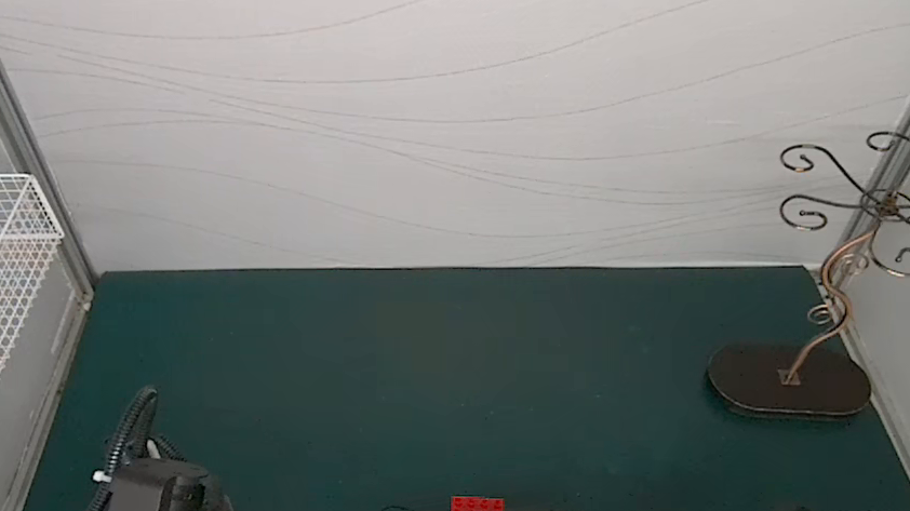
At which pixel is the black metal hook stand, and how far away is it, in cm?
(761, 377), 110.0 cm
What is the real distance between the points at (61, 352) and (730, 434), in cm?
98.1
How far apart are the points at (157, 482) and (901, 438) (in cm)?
102.2
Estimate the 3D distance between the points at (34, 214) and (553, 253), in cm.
74.3
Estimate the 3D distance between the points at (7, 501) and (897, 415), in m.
1.239
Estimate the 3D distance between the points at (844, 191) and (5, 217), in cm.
88.0
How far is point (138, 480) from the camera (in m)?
0.554
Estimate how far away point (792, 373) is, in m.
1.087
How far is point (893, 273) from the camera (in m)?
0.789
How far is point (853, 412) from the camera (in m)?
1.061
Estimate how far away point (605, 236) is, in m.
1.224
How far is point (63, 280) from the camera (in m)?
1.232
